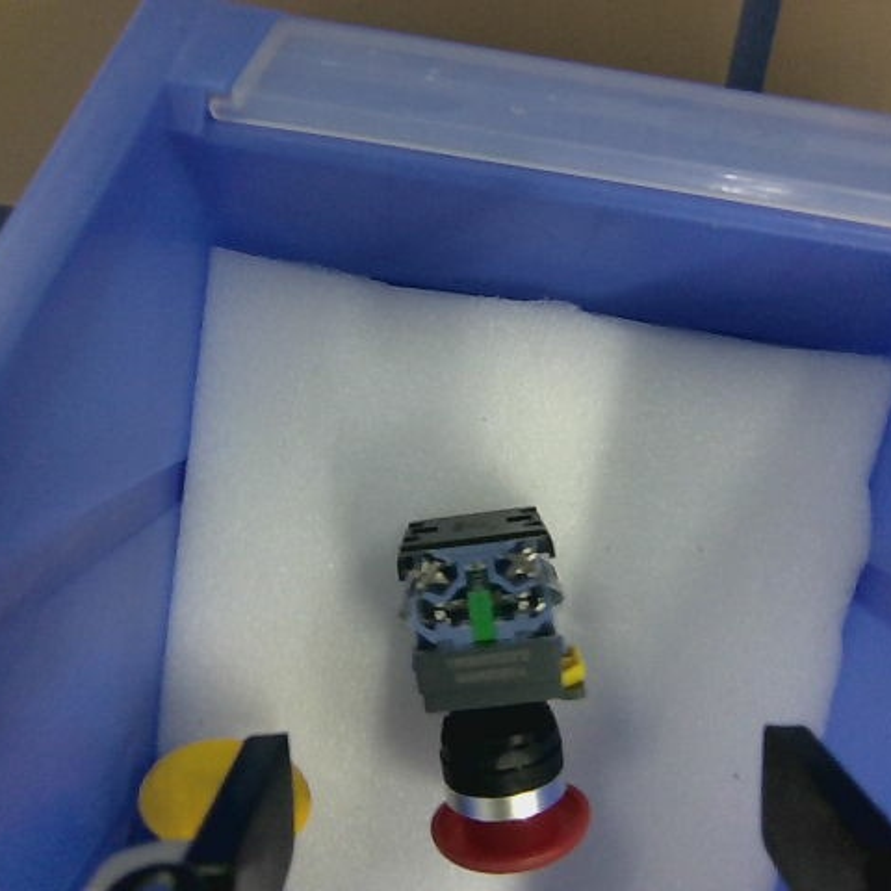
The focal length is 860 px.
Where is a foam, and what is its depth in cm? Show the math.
Position in the image: (641, 483)
Endpoints: (178, 557), (835, 667)
Apparent size = √((835 − 178)² + (667 − 557)²) = 666 px
Physical size ≈ 16.9 cm
Depth = focal length × physical size / apparent size = 860 × 16.9 / 666 = 21.8 cm
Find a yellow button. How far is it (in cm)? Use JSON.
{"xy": [192, 786], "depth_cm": 19.3}
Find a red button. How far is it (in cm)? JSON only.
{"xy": [490, 713], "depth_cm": 19.1}
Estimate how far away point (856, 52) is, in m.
0.226
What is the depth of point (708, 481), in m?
0.213
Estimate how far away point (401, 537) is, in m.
0.214
